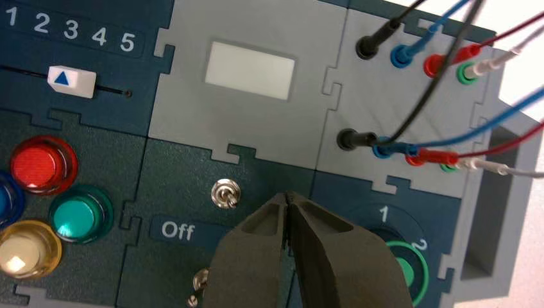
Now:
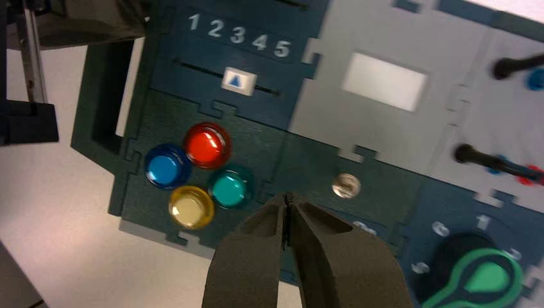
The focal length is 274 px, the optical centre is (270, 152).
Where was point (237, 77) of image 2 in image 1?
[65, 75]
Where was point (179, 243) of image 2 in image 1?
[18, 303]
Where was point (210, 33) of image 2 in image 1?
[36, 29]
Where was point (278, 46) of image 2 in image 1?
[123, 39]
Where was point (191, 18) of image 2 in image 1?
[9, 12]
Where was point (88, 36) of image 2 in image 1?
out of view
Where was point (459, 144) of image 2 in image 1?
[342, 130]
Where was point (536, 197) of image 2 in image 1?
[429, 177]
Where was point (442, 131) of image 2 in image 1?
[321, 118]
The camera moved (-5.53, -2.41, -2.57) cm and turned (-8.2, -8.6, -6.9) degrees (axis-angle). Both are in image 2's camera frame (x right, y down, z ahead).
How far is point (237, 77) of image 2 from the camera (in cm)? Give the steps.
Match in image 1: (65, 75)
Lens distortion: small
With the camera's turn undone = (65, 75) rotated by (8.2, 8.6, 6.9) degrees = (126, 19)
Disparity in x = 126 - 237 = -111 px
Pixels from centre = 126 - 270 = -144 px
Depth = (focal length · move right - pixels from centre · move ahead) / disparity = (274 · (-5.53) - (-144) · (-2.57)) / (-111) = (-1515.22 - 370.08) / (-111) = -1885.3 / (-111) = 17.0 cm
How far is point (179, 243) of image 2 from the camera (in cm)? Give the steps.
Match in image 1: (18, 303)
Lens distortion: small
With the camera's turn undone = (18, 303) rotated by (8.2, 8.6, 6.9) degrees = (85, 219)
Disparity in x = 85 - 179 = -94 px
Pixels from centre = 85 - 270 = -185 px
Depth = (focal length · move right - pixels from centre · move ahead) / disparity = (274 · (-5.53) - (-185) · (-2.57)) / (-94) = (-1515.22 - 475.45) / (-94) = -1990.67 / (-94) = 21.2 cm
